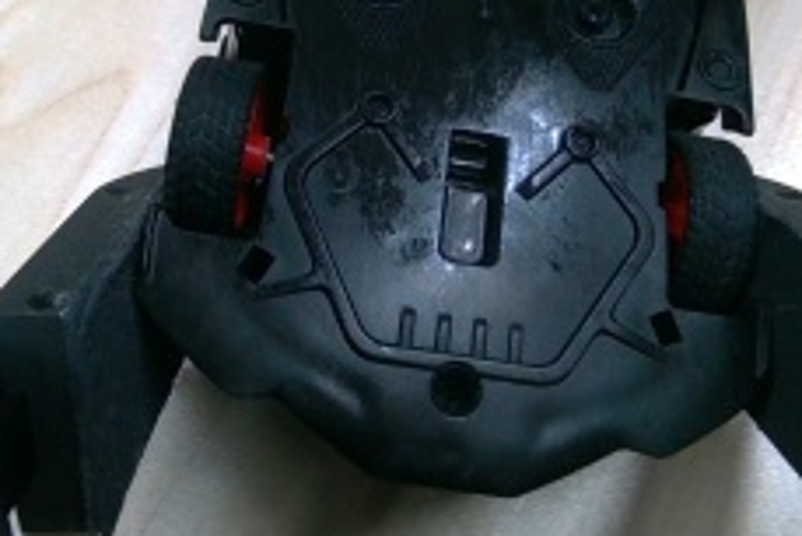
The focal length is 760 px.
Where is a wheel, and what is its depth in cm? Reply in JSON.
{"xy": [218, 162], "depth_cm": 7.4}
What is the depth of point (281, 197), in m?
0.07
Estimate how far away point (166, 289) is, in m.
0.07
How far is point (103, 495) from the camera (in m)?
0.07
